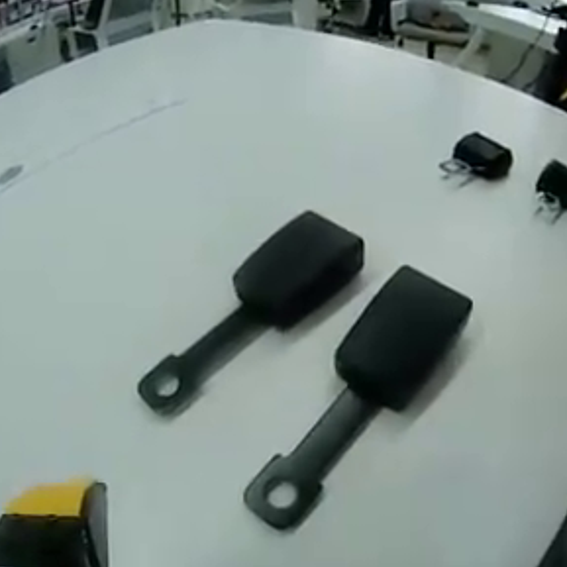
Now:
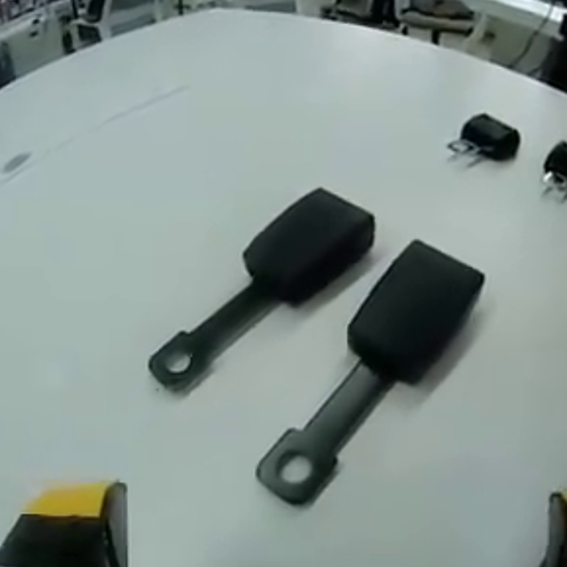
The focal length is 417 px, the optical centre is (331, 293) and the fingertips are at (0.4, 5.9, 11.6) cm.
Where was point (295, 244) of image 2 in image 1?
[284, 269]
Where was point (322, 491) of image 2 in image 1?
[308, 516]
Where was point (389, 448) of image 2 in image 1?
[375, 473]
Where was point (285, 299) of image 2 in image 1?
[274, 323]
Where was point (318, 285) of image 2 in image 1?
[308, 308]
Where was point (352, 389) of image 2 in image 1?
[338, 415]
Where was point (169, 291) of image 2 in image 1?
[158, 312]
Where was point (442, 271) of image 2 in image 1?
[430, 297]
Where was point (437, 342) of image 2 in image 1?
[423, 368]
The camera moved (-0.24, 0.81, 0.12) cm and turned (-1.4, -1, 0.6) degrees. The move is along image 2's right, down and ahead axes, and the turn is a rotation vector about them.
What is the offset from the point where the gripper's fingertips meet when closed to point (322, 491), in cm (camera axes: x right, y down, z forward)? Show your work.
Match in image 1: (308, 516)
Lens distortion: too large to triangulate
Depth by eye ≈ 18.2 cm
Right of the camera ≈ -0.4 cm
Down from the camera ≈ 9.4 cm
Offset = (right, down, depth) − fingertips = (-0.4, 9.4, 18.2) − (0.4, 5.9, 11.6) = (-0.8, 3.5, 6.6) cm
Between the fingers? no
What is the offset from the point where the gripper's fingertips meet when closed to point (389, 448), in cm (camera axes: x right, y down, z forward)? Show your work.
Match in image 1: (375, 473)
Lens distortion: too large to triangulate
Depth by eye ≈ 19.7 cm
Right of the camera ≈ 2.9 cm
Down from the camera ≈ 7.7 cm
Offset = (right, down, depth) − fingertips = (2.9, 7.7, 19.7) − (0.4, 5.9, 11.6) = (2.5, 1.8, 8.1) cm
Between the fingers? no
